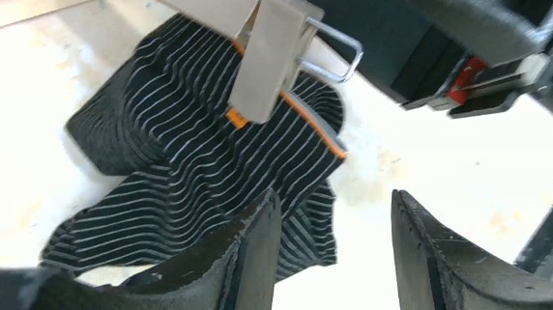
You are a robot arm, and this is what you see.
The lateral offset of the striped fabric located at (x=156, y=135) from the gripper fingertips is 8.0cm left.
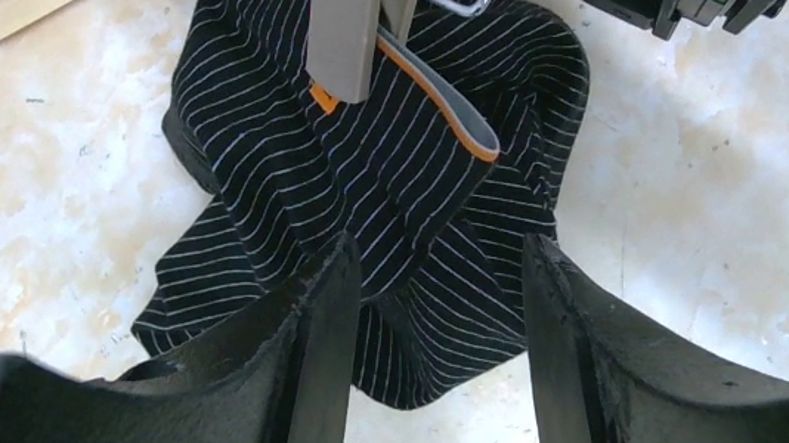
The lateral offset of the striped fabric located at (x=235, y=124) from the gripper fingertips is 5.6cm left.
